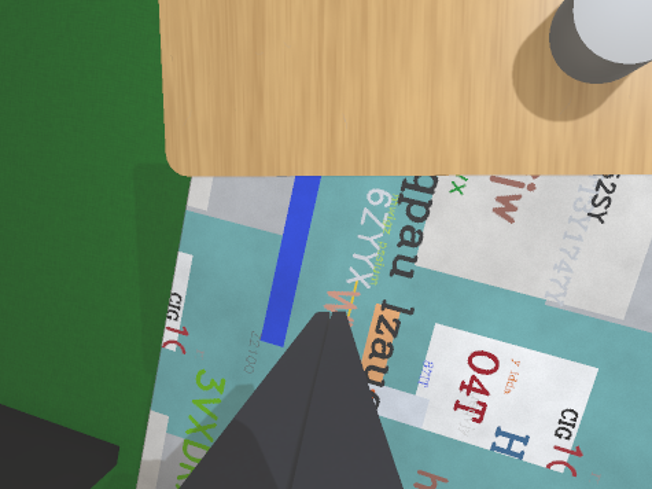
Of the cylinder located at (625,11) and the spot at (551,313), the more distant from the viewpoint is the spot at (551,313).
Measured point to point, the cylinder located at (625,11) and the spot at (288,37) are 0.17 metres apart.
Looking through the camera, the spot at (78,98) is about 1.24 metres away.
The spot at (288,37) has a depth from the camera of 0.19 metres.
